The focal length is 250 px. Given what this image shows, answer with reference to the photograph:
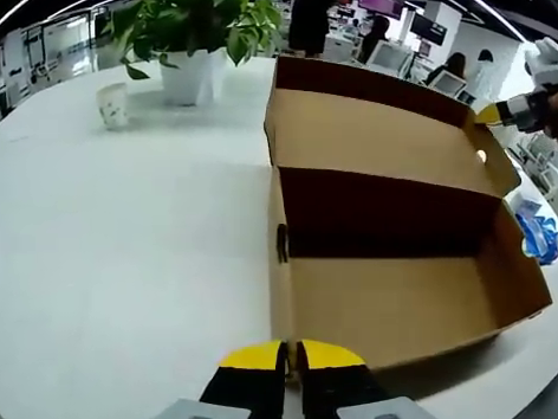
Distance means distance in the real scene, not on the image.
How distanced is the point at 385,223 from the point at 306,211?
0.274ft

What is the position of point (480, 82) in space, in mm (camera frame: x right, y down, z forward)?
(2785, -1909, 2321)

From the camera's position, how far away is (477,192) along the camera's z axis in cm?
20.1

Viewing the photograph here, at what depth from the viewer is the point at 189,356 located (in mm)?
170

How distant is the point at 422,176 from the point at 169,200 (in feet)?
0.947

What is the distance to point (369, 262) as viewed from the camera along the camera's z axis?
0.749 feet

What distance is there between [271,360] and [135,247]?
21.4cm

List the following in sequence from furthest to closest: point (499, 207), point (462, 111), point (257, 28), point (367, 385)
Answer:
point (257, 28) > point (462, 111) > point (499, 207) > point (367, 385)

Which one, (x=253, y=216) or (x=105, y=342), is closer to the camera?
(x=105, y=342)

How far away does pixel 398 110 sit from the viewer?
286 mm

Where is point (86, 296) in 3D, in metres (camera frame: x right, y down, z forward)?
(-0.198, 0.082, 0.187)

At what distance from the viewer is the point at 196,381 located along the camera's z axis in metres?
0.156

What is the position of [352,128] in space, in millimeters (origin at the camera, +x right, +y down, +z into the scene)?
(77, -88, 249)

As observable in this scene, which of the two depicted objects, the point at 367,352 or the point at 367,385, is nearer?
the point at 367,385

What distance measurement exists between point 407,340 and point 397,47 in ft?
9.222

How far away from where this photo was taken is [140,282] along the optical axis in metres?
0.210

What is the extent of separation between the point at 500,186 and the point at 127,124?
640 millimetres

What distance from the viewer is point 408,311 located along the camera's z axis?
19.4 centimetres

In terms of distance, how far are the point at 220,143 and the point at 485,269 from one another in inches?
16.60

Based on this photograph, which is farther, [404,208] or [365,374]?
[404,208]

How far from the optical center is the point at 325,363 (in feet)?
0.268

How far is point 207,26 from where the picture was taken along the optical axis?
1.102 ft

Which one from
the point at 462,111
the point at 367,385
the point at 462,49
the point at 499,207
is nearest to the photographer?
the point at 367,385
